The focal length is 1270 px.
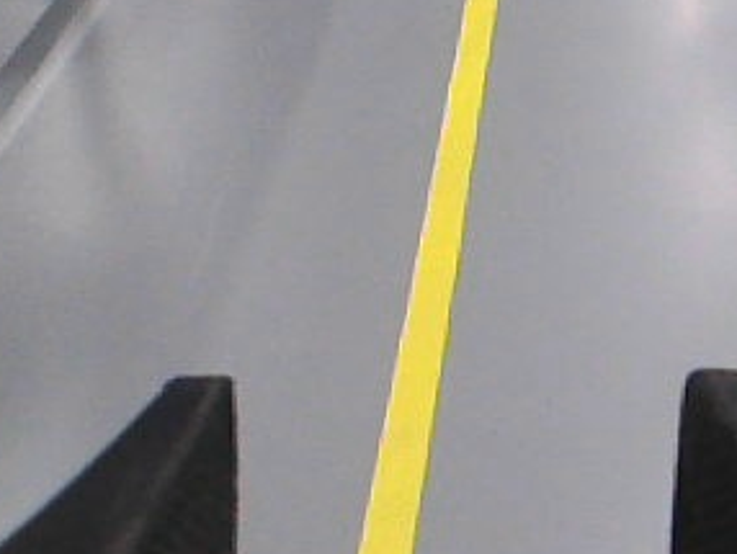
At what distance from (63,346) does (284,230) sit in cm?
34.2

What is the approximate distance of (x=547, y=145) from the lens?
6.356 ft

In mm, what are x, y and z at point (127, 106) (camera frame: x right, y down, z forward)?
(-383, -272, 2037)

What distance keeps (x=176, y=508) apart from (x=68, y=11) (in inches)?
89.90

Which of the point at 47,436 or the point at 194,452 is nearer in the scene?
the point at 194,452

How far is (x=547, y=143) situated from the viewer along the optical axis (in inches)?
76.51

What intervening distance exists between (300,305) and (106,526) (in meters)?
1.58

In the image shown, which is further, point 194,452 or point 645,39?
point 645,39

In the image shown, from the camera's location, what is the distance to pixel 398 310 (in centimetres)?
166.1

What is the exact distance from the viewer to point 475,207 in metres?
1.82

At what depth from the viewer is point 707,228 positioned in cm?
178.3

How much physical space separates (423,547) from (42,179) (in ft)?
2.81

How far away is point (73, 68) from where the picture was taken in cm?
212.6

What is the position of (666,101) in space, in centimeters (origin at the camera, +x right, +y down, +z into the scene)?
(48.4, -28.4, 202.7)

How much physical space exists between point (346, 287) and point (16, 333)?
0.42m

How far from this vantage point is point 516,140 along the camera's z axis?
1950 mm

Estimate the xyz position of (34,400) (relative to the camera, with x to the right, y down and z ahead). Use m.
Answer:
(-0.393, 0.143, 1.563)

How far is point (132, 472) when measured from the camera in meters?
0.10

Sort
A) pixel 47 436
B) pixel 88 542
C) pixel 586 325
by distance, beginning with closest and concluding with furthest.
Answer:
pixel 88 542 → pixel 47 436 → pixel 586 325

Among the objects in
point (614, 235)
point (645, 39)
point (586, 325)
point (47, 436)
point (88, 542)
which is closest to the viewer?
point (88, 542)

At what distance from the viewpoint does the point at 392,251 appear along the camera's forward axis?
1.75m

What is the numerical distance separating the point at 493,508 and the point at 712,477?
1338 mm

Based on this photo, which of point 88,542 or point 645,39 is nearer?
point 88,542
